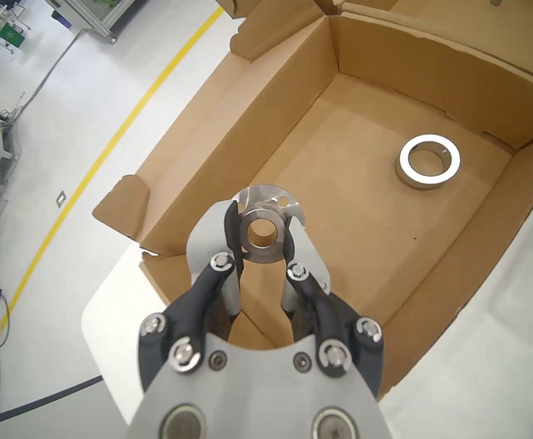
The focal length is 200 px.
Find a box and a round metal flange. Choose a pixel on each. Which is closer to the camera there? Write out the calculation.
Box: at (313, 104), depth ≈ 24.2 cm
Round metal flange: at (443, 146), depth ≈ 17.2 cm
Depths: 17.2 < 24.2
Answer: round metal flange
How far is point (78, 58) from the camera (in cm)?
201.9
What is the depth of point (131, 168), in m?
1.357
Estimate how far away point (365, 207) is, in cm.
19.8
